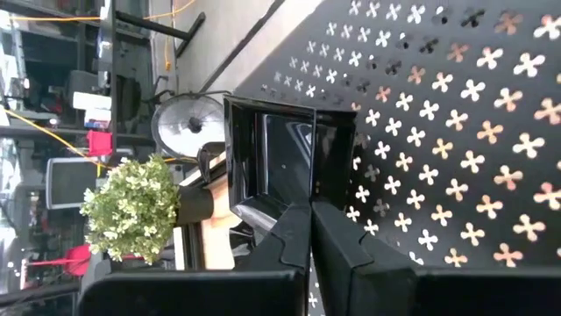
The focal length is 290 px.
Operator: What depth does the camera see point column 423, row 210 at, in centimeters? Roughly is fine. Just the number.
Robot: 11
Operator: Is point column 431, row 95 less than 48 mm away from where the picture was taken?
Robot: No
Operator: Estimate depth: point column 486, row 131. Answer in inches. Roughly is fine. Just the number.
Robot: 4
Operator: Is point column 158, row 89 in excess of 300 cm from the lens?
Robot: Yes
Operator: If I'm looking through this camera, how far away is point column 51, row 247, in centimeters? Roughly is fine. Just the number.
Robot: 298
